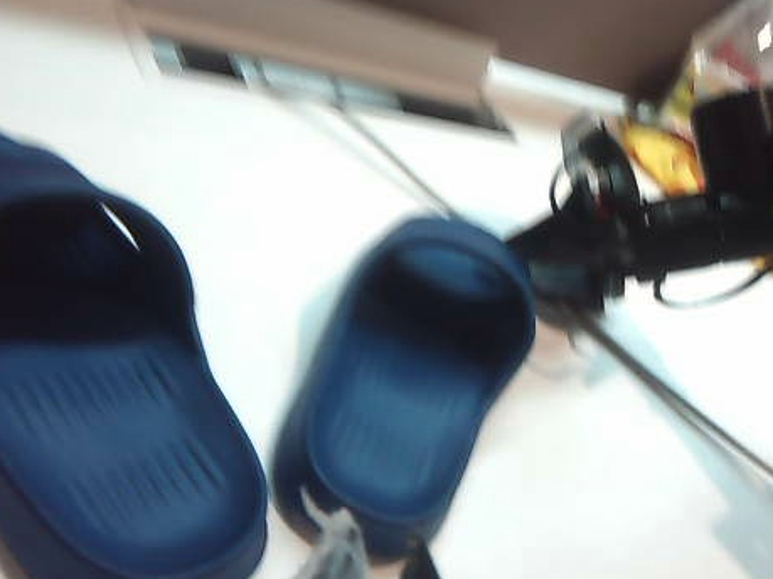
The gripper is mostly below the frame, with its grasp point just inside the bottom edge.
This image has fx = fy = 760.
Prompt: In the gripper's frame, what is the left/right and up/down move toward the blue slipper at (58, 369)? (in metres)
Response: It's 0.149 m left and 0.108 m down in the gripper's frame.

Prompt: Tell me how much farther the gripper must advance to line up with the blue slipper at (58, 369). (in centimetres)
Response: Roughly 17.7 cm.

